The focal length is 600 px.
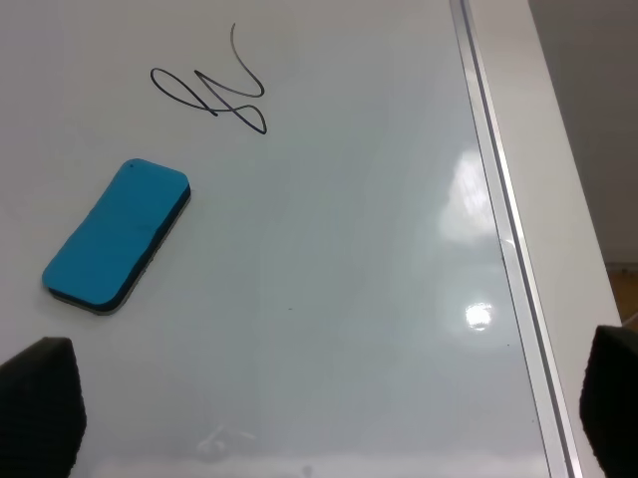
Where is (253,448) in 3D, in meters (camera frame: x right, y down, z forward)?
(-0.035, 0.116, 0.340)

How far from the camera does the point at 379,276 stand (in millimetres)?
412

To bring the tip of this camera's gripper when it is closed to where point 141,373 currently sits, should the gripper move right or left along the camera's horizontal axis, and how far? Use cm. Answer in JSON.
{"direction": "left", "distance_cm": 11.0}

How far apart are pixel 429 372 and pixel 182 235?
189mm

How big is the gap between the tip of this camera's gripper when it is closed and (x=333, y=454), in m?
0.24

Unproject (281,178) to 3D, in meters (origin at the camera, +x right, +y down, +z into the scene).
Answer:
(-0.026, -0.048, 0.451)

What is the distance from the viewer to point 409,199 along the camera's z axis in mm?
450

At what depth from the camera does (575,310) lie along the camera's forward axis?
1.320 ft

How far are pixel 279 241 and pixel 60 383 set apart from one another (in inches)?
12.47

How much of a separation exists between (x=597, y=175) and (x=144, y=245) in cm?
88.1

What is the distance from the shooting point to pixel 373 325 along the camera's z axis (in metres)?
0.39

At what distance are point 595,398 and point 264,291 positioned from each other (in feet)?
0.97

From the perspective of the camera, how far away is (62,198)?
425 mm

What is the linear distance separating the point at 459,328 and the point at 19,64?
0.40m

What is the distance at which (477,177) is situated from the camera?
18.39 inches

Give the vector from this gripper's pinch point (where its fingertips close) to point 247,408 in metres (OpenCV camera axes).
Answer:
(-0.045, 0.067, 0.234)

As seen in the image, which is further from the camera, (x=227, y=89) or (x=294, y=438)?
(x=227, y=89)

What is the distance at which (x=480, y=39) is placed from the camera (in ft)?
1.86

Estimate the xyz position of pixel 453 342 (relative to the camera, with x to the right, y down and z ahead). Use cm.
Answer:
(8.7, 6.4, 38.6)

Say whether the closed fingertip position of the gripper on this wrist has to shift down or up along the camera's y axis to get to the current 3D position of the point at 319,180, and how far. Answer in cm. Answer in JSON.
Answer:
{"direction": "up", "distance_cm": 7.8}

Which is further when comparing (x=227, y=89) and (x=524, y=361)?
(x=227, y=89)

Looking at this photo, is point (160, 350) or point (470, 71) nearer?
point (160, 350)

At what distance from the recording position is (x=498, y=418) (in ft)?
1.17

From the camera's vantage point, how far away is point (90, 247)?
386 millimetres

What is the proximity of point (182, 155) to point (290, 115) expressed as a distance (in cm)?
9.3
